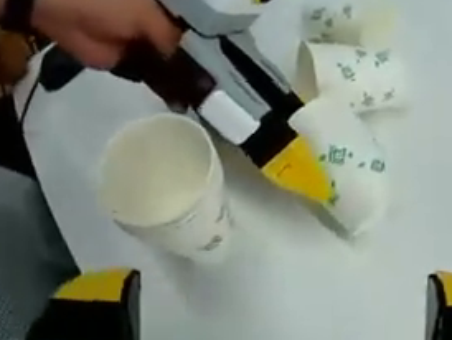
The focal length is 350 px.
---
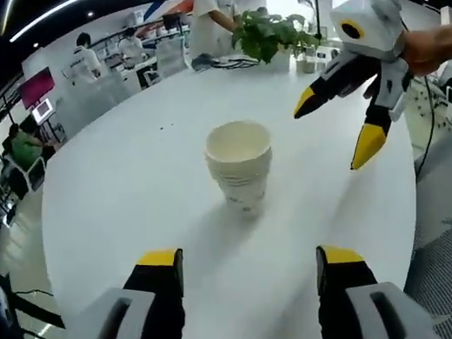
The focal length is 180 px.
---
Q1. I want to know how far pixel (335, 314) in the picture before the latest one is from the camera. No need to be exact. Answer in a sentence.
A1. The depth at pixel (335, 314) in the picture before the latest one is 0.22 m.

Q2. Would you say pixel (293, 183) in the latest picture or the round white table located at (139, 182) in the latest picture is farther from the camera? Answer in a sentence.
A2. Of pixel (293, 183) in the latest picture and the round white table located at (139, 182) in the latest picture, the one sitting further away is the round white table located at (139, 182) in the latest picture.

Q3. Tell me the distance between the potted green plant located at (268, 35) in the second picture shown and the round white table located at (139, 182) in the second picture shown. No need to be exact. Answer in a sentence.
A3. Going straight from the potted green plant located at (268, 35) in the second picture shown to the round white table located at (139, 182) in the second picture shown covers 0.68 m.

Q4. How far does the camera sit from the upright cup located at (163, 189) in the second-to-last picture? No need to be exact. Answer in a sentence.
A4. The upright cup located at (163, 189) in the second-to-last picture appears at a camera distance of 0.23 m.

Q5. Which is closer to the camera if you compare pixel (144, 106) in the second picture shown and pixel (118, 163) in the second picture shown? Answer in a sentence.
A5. Of pixel (144, 106) in the second picture shown and pixel (118, 163) in the second picture shown, nearest the camera position is pixel (118, 163) in the second picture shown.

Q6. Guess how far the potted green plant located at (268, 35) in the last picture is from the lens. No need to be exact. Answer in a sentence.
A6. The image puts the potted green plant located at (268, 35) in the last picture at a depth of 0.57 m.

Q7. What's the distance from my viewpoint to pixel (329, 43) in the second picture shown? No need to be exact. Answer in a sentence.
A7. Pixel (329, 43) in the second picture shown appears at a camera distance of 2.38 m.

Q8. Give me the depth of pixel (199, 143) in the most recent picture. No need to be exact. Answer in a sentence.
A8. The estimated depth of pixel (199, 143) in the most recent picture from the camera is 0.41 m.

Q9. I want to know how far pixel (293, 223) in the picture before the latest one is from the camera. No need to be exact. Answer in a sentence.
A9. The depth of pixel (293, 223) in the picture before the latest one is 0.26 m.

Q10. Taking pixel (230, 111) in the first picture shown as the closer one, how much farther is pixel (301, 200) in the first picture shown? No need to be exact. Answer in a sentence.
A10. Pixel (301, 200) in the first picture shown is farther from the camera than pixel (230, 111) in the first picture shown by 0.09 m.

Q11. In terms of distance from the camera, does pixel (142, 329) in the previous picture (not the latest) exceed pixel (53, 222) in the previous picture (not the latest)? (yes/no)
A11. No.

